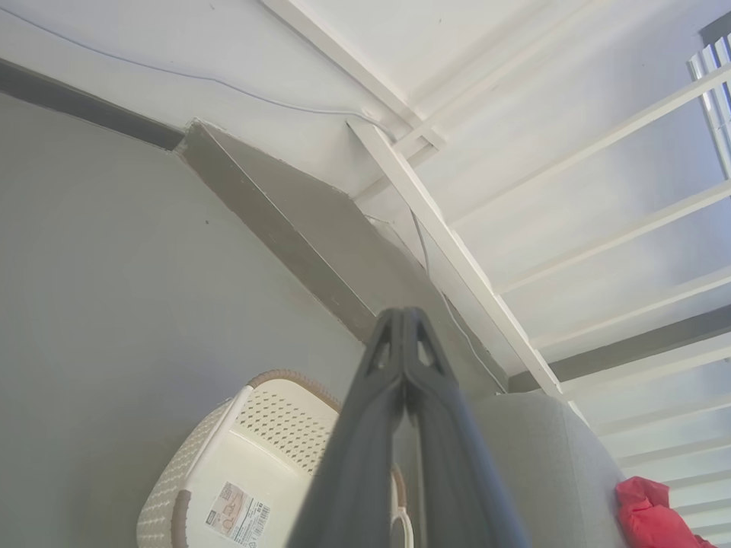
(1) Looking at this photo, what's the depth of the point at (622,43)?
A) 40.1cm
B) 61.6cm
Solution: B
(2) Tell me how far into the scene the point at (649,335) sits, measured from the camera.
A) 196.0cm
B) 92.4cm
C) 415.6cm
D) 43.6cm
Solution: B
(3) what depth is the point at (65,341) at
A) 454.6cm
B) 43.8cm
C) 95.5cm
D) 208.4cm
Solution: B
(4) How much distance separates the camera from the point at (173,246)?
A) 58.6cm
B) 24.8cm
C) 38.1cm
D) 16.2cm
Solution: A
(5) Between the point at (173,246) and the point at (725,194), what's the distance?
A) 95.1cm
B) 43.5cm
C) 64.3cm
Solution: A
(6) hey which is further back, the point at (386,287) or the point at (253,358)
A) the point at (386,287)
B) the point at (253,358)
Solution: A
